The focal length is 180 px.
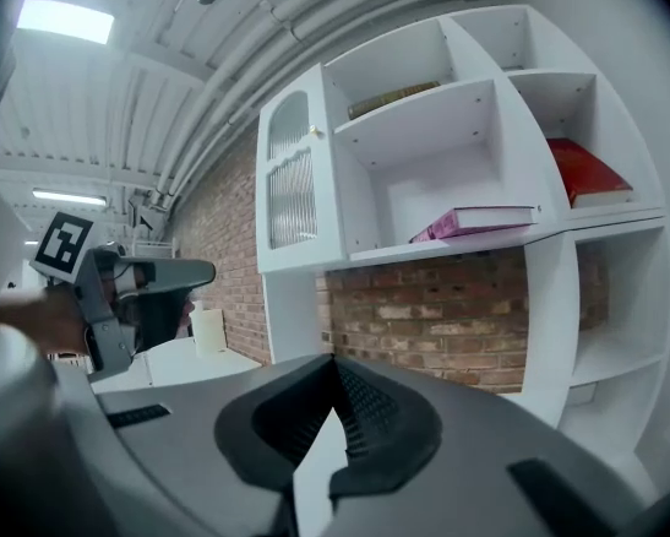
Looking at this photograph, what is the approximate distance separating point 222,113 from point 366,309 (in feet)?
5.48

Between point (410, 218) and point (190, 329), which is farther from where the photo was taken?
point (190, 329)

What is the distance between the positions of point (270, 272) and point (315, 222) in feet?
0.69

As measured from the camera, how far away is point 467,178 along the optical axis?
0.43 m

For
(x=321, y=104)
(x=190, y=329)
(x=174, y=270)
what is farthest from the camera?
(x=190, y=329)

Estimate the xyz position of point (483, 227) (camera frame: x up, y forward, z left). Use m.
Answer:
(0.057, 0.215, -0.208)

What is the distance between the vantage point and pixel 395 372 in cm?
8.5

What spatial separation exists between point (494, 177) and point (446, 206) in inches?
6.53

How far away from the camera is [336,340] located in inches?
30.36

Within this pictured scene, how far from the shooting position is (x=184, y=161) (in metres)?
1.40

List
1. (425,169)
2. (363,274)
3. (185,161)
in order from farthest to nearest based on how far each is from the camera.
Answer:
(185,161), (363,274), (425,169)

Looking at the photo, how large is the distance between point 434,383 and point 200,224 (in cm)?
226.6

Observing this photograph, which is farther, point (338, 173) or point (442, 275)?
point (442, 275)

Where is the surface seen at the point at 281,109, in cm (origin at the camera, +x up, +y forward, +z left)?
(54.9, 51.0, 18.8)

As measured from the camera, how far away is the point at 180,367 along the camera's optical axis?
92.0cm

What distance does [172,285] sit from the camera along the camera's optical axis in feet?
0.50

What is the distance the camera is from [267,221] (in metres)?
0.51

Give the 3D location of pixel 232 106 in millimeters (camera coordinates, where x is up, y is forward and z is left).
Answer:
(1201, 999, 767)

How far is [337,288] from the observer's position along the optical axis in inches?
30.02

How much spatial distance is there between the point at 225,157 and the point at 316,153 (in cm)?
158.9

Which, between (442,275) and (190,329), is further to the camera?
(190,329)

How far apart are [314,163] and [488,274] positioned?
1.913 feet

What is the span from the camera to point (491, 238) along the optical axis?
24.9 centimetres
